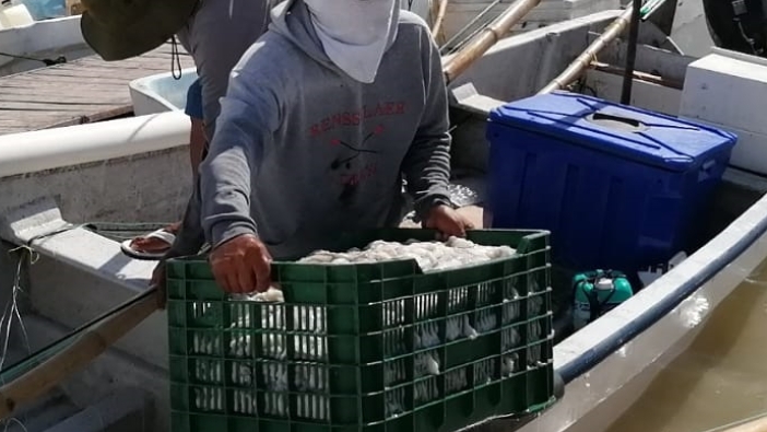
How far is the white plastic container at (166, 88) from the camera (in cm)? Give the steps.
Edge pixels: (128, 90), (196, 77)
True size ≈ 35.6 cm
Size in pixels = √((196 − 128)² + (90 − 77)²) = 69 px
Focal length ≈ 1030 px
Distance from the camera = focal length × true size ÷ size in pixels = 1030 × 35.6 ÷ 69 = 531.4 cm
